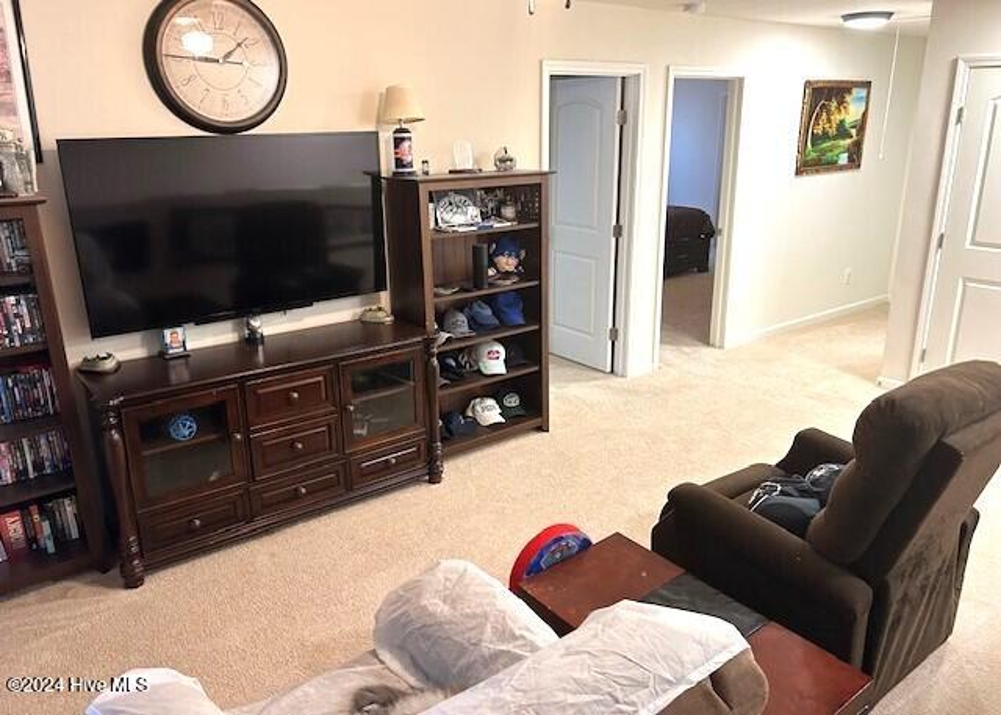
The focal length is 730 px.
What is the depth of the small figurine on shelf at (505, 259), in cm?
407.4
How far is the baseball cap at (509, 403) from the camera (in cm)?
423.0
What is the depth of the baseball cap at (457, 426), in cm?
396.5
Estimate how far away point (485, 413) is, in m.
4.09
